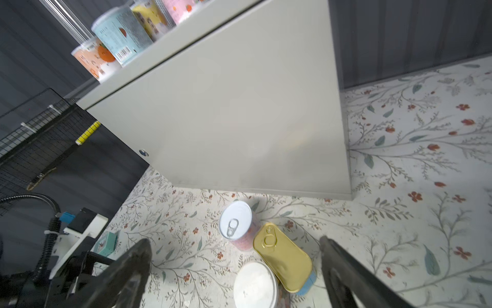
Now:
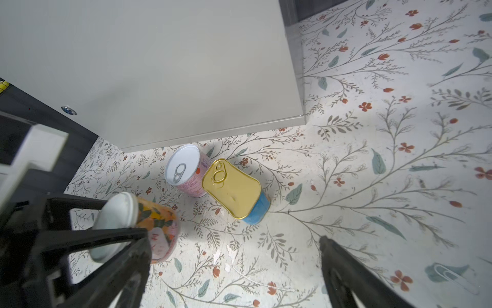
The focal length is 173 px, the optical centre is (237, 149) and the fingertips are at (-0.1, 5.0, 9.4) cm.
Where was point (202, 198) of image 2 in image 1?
[247, 252]
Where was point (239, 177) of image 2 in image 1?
[290, 247]
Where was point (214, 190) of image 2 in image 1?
[265, 253]
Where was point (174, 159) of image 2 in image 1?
[227, 211]
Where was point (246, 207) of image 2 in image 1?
[297, 281]
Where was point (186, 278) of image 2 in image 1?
out of view
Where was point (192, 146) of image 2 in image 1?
[243, 201]
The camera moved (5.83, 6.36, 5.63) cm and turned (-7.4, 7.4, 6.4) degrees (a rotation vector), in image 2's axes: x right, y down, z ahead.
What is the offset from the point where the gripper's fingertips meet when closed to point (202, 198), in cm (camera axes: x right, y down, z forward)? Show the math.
Same point in image 1: (247, 252)
Lens distortion: small
With the camera's turn undone = (247, 252) rotated by (7.4, -7.4, -6.4) degrees = (234, 223)
Parallax in x = 234 - 202 = 32 px
Pixels from centre = 234 - 237 = -3 px
Depth = (focal length * move right - pixels from centre * move ahead) / parallax = (173 * 5.83 - (-3) * 5.63) / 32 = (1008.59 - (-16.89)) / 32 = 1025.48 / 32 = 32.0 cm
Right of the camera ≈ -6.4 cm
Down from the camera ≈ 8.3 cm
Offset = (right, down, depth) - fingertips = (-6.4, 8.3, 32.0) - (-0.1, 5.0, 9.4) = (-6.3, 3.3, 22.6) cm
Between the fingers? no
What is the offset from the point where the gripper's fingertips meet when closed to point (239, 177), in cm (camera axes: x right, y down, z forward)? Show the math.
Same point in image 1: (290, 247)
Lens distortion: small, but non-square pixels can throw off triangulation
Depth ≈ 24.7 cm
Right of the camera ≈ 0.4 cm
Down from the camera ≈ 3.7 cm
Offset = (right, down, depth) - fingertips = (0.4, 3.7, 24.7) - (-0.1, 5.0, 9.4) = (0.5, -1.3, 15.3) cm
Between the fingers? no
